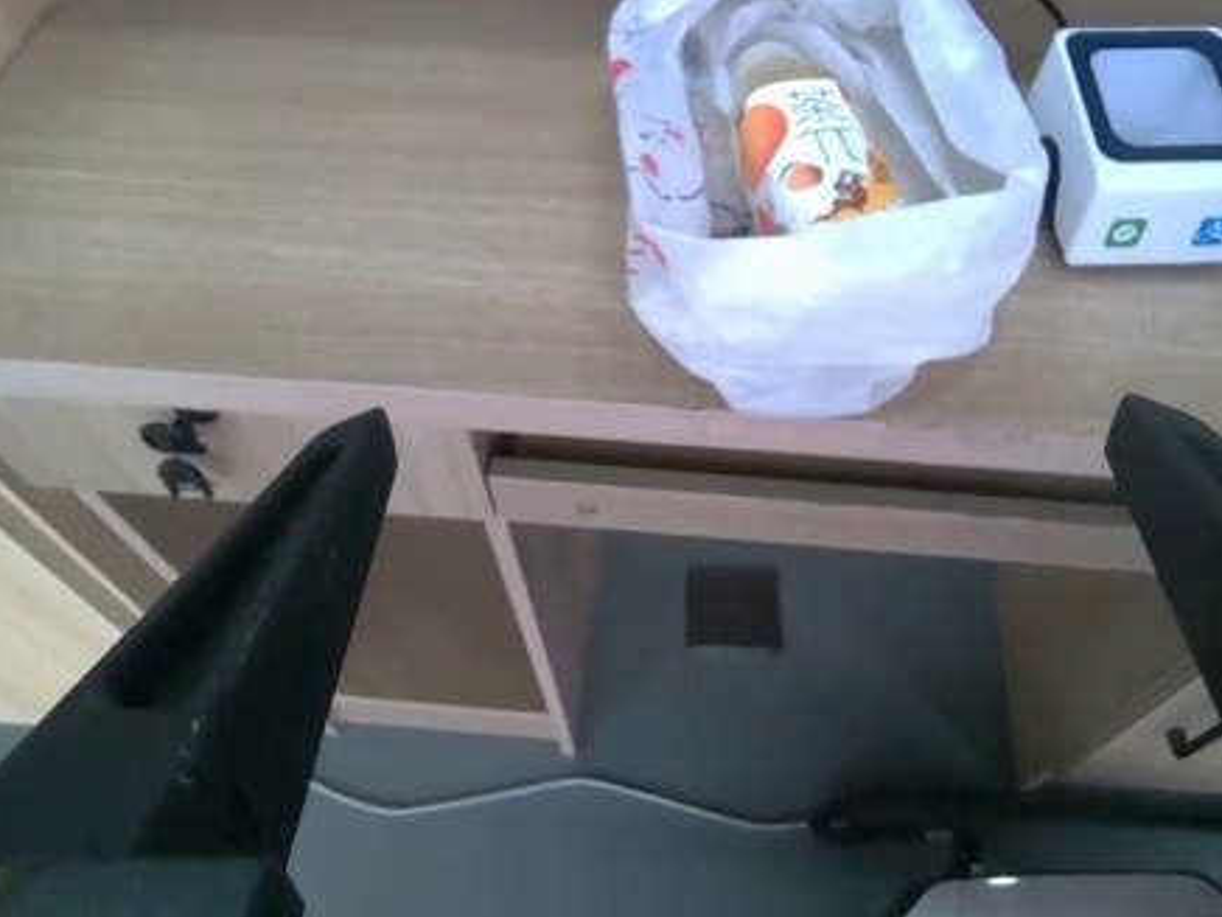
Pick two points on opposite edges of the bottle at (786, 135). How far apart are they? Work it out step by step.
Actual size ~ 5.6 cm
Opposite edges: (742, 148), (858, 116)
Size in the image = sqrt((858 - 742)**2 + (148 - 116)**2) = 120 px
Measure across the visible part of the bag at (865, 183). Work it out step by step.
Actual size ~ 17.2 cm
Opposite edges: (629, 183), (1044, 183)
Size in the image = 1044 - 629 = 415 px
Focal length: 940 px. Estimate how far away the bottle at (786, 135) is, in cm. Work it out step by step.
Depth = focal length * actual size / size in the image = 940 * 5.6 / 120 = 43.9 cm
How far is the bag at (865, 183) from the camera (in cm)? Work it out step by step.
Depth = focal length * actual size / size in the image = 940 * 17.2 / 415 = 39.0 cm
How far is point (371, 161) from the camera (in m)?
0.513
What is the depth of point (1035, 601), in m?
1.019
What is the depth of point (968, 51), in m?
0.516
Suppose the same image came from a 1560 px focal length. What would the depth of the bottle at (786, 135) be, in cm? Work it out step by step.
Depth = focal length * actual size / size in the image = 1560 * 5.6 / 120 = 72.8 cm
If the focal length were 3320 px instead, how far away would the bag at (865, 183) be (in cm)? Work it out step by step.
Depth = focal length * actual size / size in the image = 3320 * 17.2 / 415 = 137.6 cm
